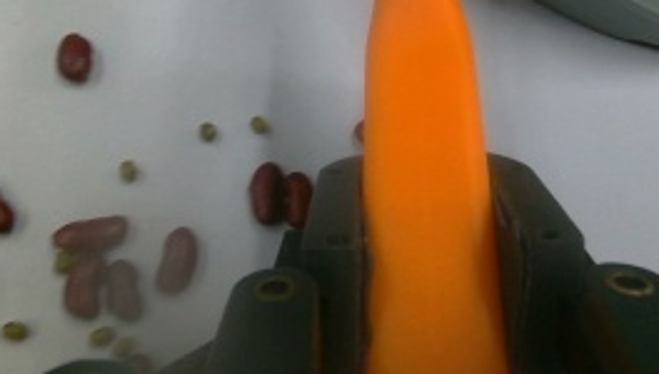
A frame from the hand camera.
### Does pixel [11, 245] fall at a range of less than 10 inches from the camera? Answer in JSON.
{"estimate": true}

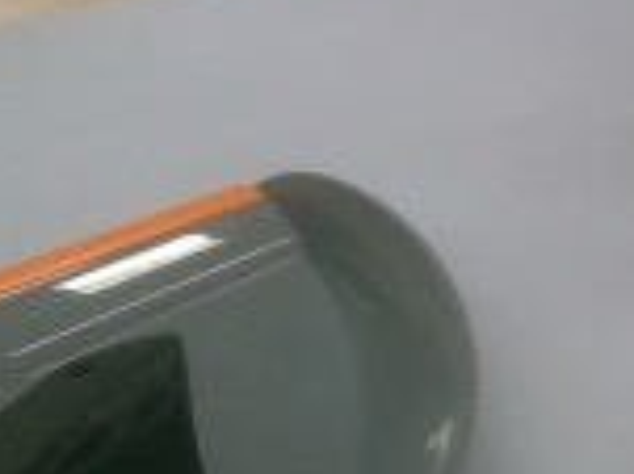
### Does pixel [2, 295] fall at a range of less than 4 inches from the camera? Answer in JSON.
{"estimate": false}

